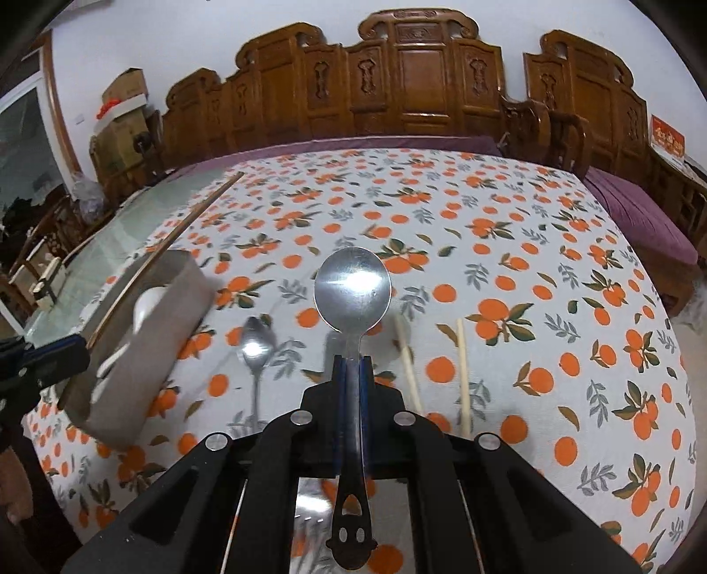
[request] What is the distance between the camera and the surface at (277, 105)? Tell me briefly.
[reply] 1091 mm, roughly.
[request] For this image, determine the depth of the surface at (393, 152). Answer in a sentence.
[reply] The camera is 505 mm from the surface at (393, 152).
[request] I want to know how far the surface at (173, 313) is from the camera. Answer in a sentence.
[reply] The camera is 209 mm from the surface at (173, 313).
